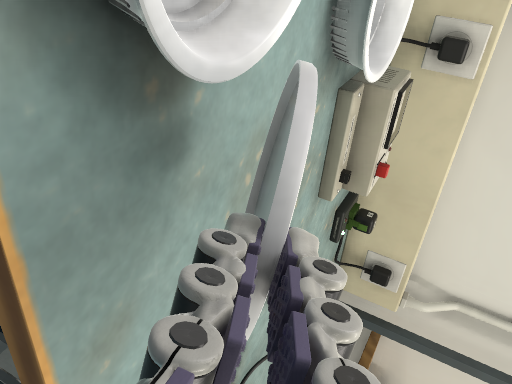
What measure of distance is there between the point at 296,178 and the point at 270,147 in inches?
4.83

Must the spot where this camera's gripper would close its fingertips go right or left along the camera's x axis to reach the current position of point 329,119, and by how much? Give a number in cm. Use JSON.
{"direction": "right", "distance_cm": 8.8}

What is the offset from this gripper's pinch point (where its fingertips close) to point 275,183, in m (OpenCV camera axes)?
(0.006, -0.030, 0.067)

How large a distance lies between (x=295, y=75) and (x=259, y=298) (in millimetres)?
115

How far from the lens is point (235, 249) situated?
0.425ft

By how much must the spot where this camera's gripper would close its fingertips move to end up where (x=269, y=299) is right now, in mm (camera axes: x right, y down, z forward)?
(2, 9, -1)

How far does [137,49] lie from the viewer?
0.695ft

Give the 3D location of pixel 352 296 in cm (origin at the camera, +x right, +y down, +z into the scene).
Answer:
(24.8, 26.9, 114.6)

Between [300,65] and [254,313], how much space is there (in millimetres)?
95

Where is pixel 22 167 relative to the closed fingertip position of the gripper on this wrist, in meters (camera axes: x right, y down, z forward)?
(-0.095, -0.036, 0.029)

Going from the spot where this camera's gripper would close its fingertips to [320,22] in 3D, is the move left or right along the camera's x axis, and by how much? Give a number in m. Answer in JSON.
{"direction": "right", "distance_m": 0.057}

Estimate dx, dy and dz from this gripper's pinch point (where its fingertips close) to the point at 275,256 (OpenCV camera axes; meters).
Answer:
(0.003, -0.006, -0.004)

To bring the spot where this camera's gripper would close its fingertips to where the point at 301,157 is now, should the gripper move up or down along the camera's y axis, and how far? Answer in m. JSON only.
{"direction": "up", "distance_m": 0.038}

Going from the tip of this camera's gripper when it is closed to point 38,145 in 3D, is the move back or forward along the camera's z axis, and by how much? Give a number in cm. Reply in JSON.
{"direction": "forward", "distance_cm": 3.2}

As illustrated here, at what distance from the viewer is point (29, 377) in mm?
240

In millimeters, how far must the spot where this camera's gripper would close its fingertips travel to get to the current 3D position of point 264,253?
8

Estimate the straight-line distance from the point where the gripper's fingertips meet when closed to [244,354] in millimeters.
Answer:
447

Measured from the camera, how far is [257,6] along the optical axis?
0.796 ft

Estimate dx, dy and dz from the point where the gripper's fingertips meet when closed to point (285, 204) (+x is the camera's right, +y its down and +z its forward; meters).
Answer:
(0.007, -0.022, -0.005)

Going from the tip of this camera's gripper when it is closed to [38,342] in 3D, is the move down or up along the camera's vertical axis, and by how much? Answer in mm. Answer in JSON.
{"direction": "down", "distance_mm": 47}
